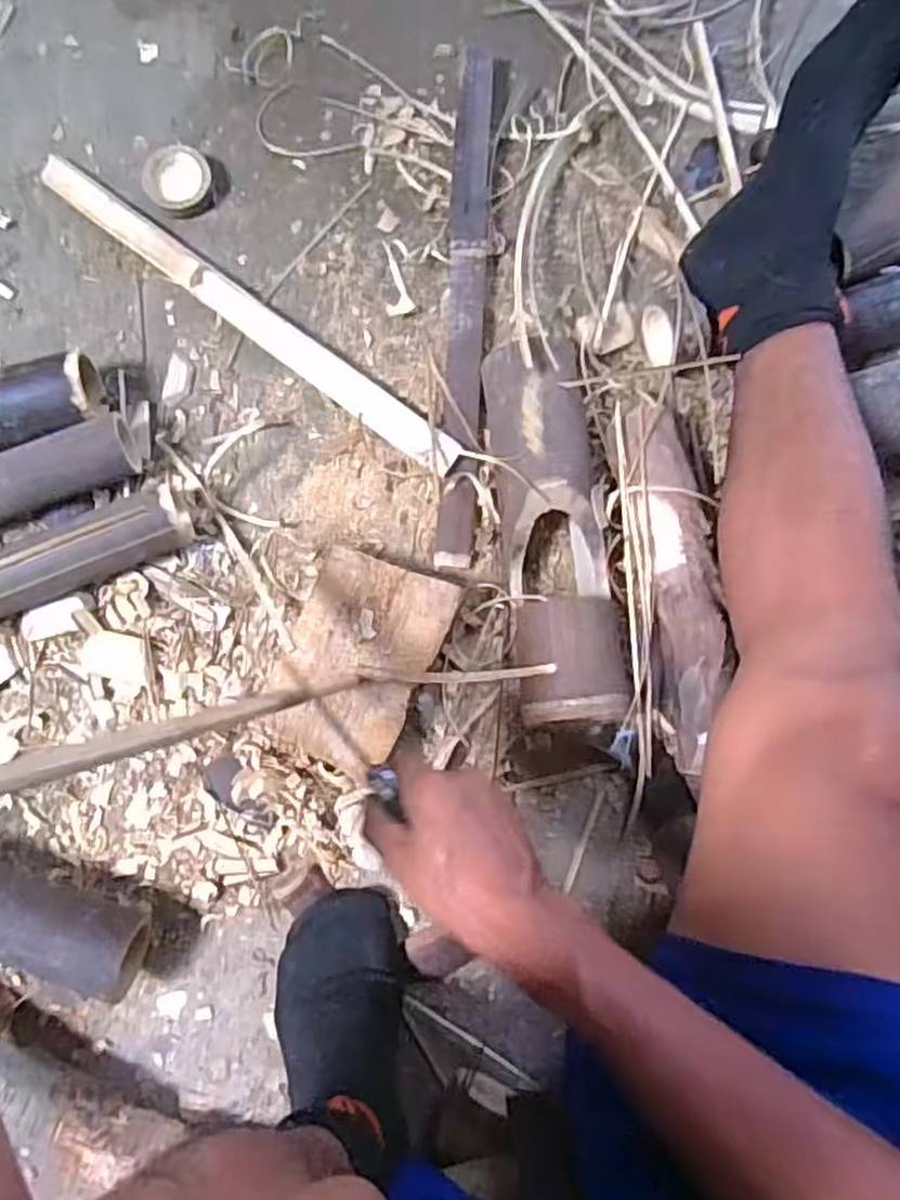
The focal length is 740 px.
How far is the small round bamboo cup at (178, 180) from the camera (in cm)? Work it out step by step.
Opposite edges: (178, 143), (178, 217)
Real size ≈ 6.9 cm
Apparent size = 217 − 143 = 74 px
Distance = focal length × real size / apparent size = 740 × 6.9 / 74 = 69.0 cm
